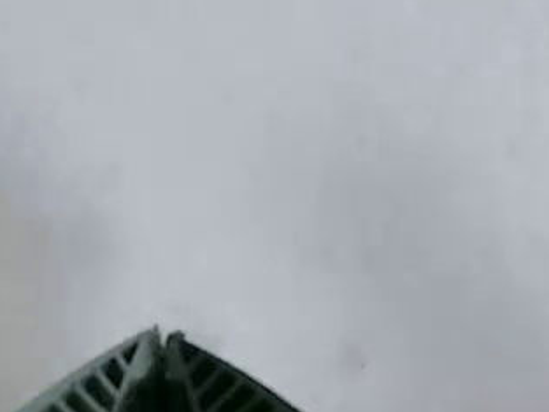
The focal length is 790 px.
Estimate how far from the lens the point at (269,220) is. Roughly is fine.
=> Depth: 6 in.
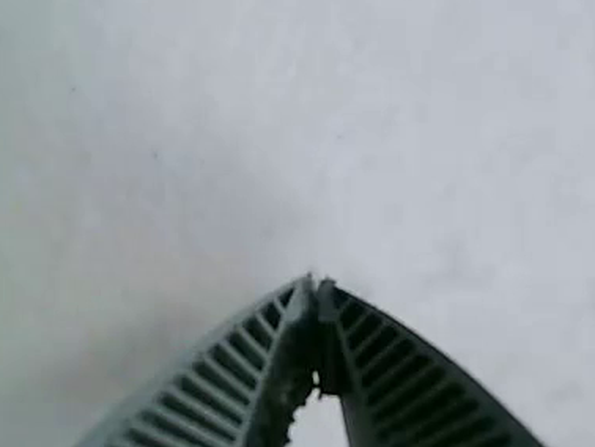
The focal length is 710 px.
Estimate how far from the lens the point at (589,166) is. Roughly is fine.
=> Depth: 6 in.
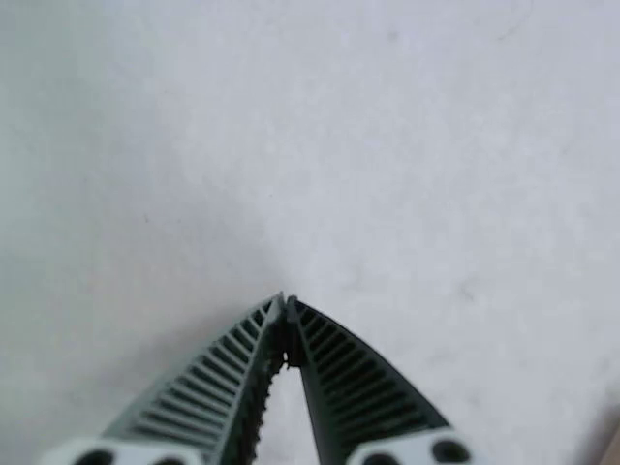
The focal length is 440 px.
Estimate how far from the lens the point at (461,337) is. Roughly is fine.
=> Depth: 5 in.
